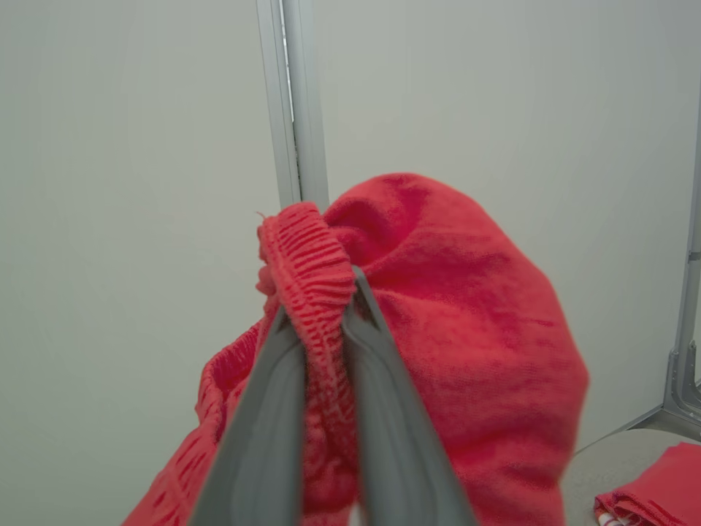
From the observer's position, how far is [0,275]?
1.151 feet

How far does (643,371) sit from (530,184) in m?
0.63

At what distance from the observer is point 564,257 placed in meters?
0.70

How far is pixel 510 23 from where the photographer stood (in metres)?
0.52

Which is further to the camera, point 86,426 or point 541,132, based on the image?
point 541,132

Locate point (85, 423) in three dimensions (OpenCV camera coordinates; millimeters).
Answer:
(-318, 193, 410)

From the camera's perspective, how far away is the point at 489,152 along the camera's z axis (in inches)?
21.76

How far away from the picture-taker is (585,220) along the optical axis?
27.52 inches

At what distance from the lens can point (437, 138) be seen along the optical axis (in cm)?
49.6

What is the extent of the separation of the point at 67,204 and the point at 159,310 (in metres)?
0.15

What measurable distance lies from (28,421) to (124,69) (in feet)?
1.35

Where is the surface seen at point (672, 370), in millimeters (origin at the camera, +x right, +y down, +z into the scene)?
(828, 278, 921)

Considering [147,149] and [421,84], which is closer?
[147,149]

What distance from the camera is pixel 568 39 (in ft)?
1.92

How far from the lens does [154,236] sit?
40.7 cm

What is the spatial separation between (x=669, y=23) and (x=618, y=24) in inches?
7.00

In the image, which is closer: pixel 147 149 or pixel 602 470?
pixel 147 149
